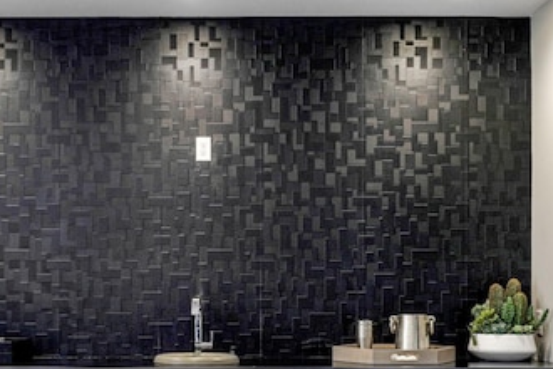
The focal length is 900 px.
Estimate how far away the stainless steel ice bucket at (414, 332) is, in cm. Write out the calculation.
Endpoints: (388, 322), (435, 322)
Actual span ≈ 21.6 cm
Apparent span = 435 − 388 = 47 px
Distance = focal length × actual span / apparent span = 900 × 21.6 / 47 = 413.6 cm
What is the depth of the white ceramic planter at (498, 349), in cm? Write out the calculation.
Endpoints: (467, 347), (537, 347)
Actual span ≈ 32.4 cm
Apparent span = 537 − 467 = 70 px
Distance = focal length × actual span / apparent span = 900 × 32.4 / 70 = 416.6 cm
